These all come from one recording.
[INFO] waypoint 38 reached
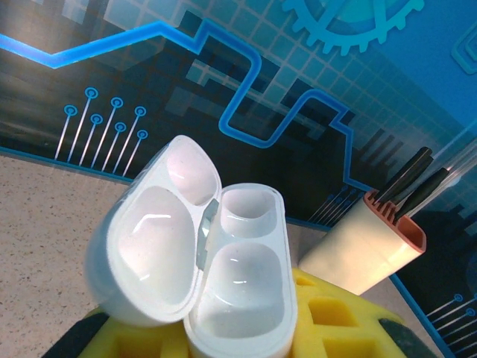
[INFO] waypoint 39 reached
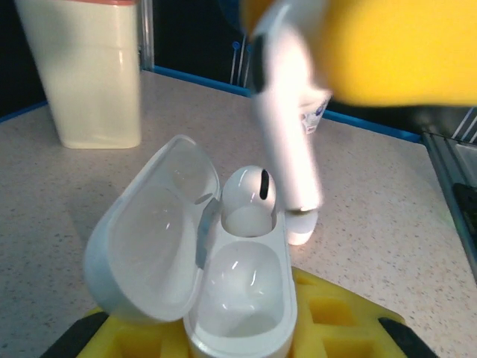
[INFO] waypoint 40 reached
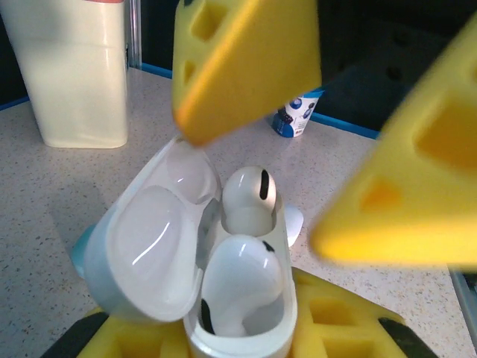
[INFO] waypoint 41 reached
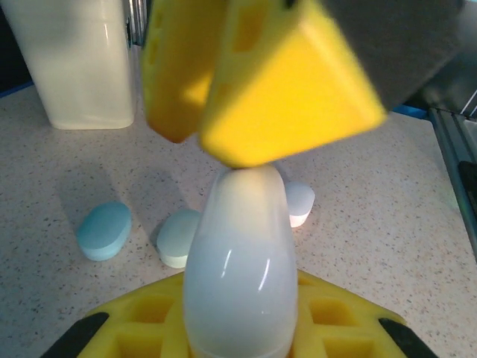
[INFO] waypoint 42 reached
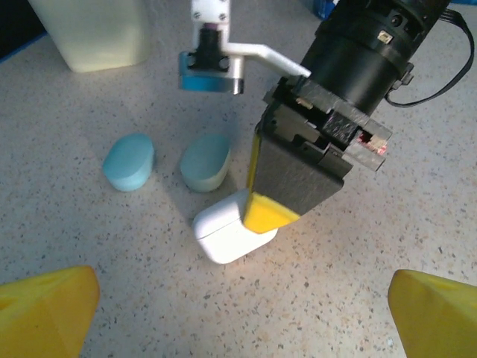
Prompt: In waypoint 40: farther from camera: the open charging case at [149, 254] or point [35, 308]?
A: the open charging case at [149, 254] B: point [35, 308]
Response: B: point [35, 308]

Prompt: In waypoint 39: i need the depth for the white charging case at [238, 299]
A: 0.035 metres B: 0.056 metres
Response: B: 0.056 metres

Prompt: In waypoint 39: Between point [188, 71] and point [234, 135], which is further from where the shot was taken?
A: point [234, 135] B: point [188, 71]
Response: B: point [188, 71]

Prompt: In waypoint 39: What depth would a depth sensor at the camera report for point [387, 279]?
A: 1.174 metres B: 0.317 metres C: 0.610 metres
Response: B: 0.317 metres

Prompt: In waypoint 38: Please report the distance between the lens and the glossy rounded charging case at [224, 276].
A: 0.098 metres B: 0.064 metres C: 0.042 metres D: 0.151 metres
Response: B: 0.064 metres

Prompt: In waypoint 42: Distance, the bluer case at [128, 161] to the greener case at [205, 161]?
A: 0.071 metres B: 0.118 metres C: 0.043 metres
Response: A: 0.071 metres

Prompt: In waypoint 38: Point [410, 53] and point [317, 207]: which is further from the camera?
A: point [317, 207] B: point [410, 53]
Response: A: point [317, 207]

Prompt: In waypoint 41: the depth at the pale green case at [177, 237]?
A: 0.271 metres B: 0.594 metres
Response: A: 0.271 metres

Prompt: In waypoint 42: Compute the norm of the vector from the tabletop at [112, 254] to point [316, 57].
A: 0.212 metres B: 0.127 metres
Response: A: 0.212 metres

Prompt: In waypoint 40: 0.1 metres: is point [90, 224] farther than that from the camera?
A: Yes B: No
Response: A: Yes

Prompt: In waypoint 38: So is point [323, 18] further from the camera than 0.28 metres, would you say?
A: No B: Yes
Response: B: Yes

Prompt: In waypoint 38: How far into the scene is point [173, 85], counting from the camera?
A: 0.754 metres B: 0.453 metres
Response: B: 0.453 metres

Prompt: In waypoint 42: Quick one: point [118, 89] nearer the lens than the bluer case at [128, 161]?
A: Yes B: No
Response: B: No

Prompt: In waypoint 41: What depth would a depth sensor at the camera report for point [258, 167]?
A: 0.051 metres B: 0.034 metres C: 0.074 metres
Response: C: 0.074 metres

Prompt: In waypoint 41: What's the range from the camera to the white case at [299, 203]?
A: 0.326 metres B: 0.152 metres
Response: A: 0.326 metres

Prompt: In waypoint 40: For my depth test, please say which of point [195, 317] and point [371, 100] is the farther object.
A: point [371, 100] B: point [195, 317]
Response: A: point [371, 100]

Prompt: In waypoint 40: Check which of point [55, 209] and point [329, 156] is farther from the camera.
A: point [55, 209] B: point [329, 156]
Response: B: point [329, 156]

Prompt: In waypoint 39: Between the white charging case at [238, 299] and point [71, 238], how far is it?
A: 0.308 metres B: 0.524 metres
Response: A: 0.308 metres

